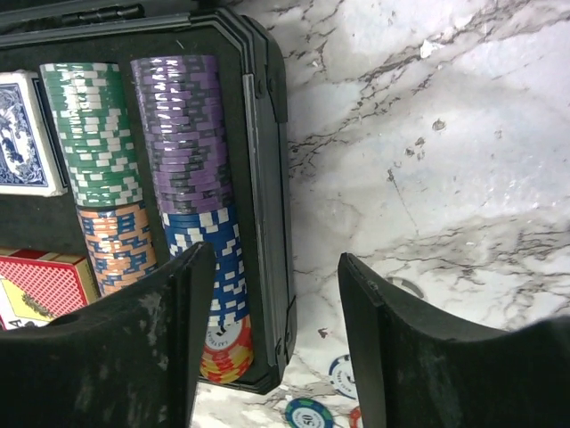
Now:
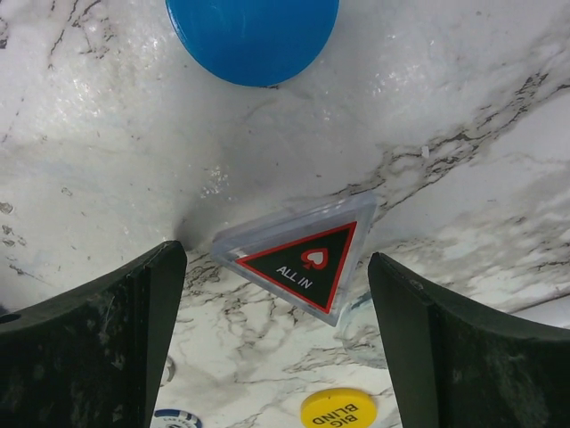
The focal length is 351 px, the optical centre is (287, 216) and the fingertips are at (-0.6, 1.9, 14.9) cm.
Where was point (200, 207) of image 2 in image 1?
out of view
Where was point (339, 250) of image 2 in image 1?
out of view
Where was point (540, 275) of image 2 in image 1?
out of view
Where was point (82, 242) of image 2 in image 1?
[465, 177]
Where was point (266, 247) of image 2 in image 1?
out of view
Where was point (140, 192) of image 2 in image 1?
[556, 160]
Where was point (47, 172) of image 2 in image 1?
[500, 114]
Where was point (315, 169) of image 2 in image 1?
out of view
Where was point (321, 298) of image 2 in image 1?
out of view
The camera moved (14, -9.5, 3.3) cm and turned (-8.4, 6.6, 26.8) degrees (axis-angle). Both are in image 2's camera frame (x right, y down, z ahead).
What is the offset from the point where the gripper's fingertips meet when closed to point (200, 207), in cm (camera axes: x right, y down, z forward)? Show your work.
In image 1: out of view, so can't triangulate
Depth ≈ 14.4 cm
Right of the camera = (x − centre x) × depth / focal length = (200 − 287) × 14.4 / 351 = -3.6 cm
Down from the camera = (y − centre y) × depth / focal length = (207 − 216) × 14.4 / 351 = -0.4 cm
From the fingertips = (right, down, depth) − fingertips = (-3.6, -0.4, 14.4) − (-0.6, 1.9, 14.9) = (-3.0, -2.3, -0.5) cm
Between the fingers? no
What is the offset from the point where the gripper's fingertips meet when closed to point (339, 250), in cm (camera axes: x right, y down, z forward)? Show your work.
In image 1: out of view, so can't triangulate
Depth ≈ 14.7 cm
Right of the camera = (x − centre x) × depth / focal length = (339 − 287) × 14.7 / 351 = 2.2 cm
Down from the camera = (y − centre y) × depth / focal length = (250 − 216) × 14.7 / 351 = 1.4 cm
From the fingertips = (right, down, depth) − fingertips = (2.2, 1.4, 14.7) − (-0.6, 1.9, 14.9) = (2.8, -0.5, -0.2) cm
Between the fingers? maybe
